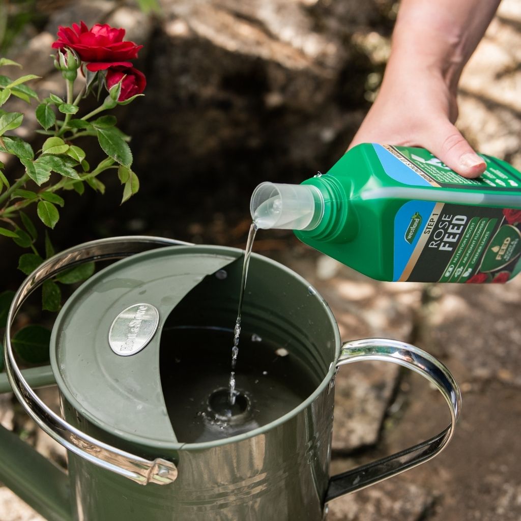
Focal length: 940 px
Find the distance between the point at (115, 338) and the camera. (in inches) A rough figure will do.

approx. 24 inches

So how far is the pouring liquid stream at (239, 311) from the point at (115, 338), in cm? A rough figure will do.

approx. 10 centimeters

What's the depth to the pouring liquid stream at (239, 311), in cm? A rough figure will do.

approx. 67 centimeters

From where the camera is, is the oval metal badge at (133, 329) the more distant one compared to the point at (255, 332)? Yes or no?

no

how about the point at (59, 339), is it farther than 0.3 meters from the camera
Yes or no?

yes

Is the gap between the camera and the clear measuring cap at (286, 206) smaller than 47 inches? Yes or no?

yes

